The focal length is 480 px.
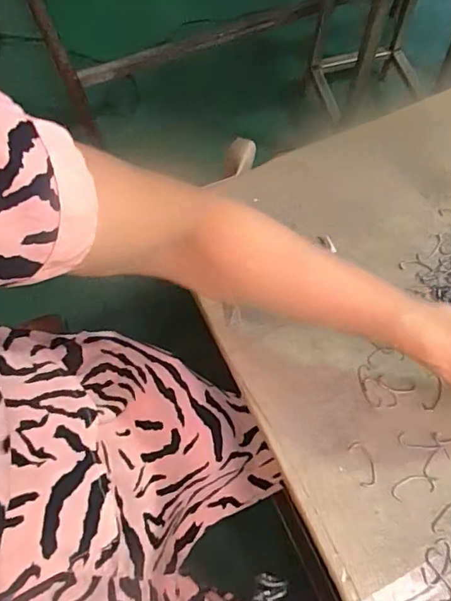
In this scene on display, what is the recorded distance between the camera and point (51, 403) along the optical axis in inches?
15.53

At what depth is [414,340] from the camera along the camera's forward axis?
0.32m

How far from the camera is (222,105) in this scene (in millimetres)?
1748

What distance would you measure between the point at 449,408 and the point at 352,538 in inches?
5.08

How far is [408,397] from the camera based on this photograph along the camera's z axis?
414 millimetres

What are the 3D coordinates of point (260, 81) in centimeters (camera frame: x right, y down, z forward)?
(12.8, -79.7, 165.9)

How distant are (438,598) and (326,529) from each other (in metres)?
0.09

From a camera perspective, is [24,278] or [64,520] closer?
[24,278]

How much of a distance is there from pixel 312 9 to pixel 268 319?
112.5 cm

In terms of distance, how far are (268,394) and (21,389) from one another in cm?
19.4

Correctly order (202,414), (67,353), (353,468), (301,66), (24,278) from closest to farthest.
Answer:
(24,278)
(353,468)
(67,353)
(202,414)
(301,66)

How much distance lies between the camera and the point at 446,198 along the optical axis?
0.48m

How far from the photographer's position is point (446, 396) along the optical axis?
0.41 metres

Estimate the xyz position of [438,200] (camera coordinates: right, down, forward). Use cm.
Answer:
(22.2, -10.5, 48.0)

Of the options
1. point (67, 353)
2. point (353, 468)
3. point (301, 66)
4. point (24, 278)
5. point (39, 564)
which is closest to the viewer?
point (24, 278)

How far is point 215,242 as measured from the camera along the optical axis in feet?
1.01

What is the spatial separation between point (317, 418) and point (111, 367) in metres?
0.20

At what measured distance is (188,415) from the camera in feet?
1.76

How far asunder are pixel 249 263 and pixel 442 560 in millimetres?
266

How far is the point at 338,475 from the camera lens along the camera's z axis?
0.40 m

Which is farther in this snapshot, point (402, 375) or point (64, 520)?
point (402, 375)

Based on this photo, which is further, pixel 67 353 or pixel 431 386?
pixel 67 353

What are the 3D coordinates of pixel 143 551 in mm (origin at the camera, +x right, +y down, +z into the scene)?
(-72, 222, 475)
